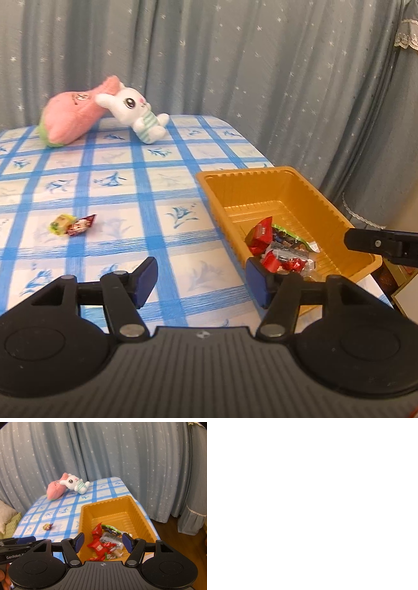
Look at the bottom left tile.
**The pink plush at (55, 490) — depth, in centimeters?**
59.7 cm

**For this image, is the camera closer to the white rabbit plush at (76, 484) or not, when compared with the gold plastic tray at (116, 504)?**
No

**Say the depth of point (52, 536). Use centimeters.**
37.4 cm

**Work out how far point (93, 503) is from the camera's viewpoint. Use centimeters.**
39.5 cm

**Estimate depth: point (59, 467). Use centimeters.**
78.7 cm

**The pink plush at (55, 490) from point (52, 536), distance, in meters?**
0.354 m

